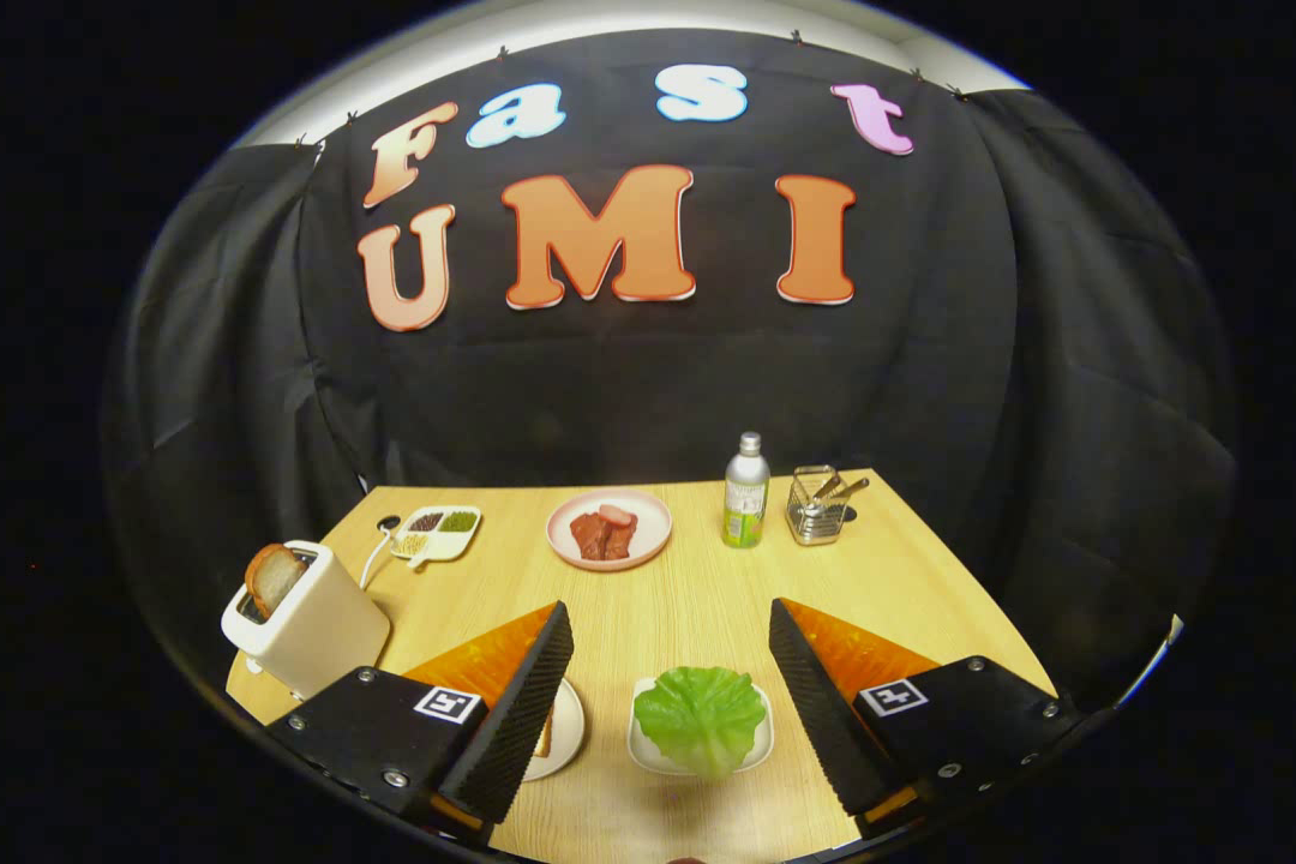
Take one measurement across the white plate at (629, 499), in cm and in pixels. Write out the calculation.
True span: about 21.1 cm
Edge pixels: (546, 529), (670, 529)
Apparent span = 670 - 546 = 124 px
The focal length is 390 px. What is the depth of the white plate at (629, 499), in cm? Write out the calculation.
Distance from the camera = focal length * true span / apparent span = 390 * 21.1 / 124 = 66.4 cm
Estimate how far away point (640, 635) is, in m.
0.438
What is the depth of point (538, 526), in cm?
67.1
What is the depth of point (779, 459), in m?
0.822
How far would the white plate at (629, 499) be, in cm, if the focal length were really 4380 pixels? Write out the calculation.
Distance from the camera = focal length * true span / apparent span = 4380 * 21.1 / 124 = 745.3 cm
